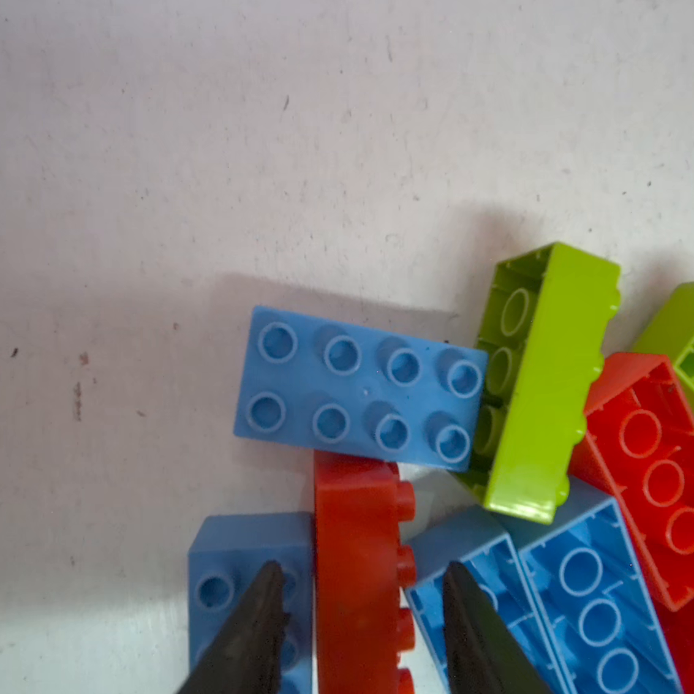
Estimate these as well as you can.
**Question:** Would 45 mm of travel straight ahead put the fingertips short of the blue brick seen at x=344, y=388?
**Answer:** No.

**Question:** Down or up — which way should the gripper shift in the frame to retreat from the blue brick seen at x=344, y=388?
**Answer:** down

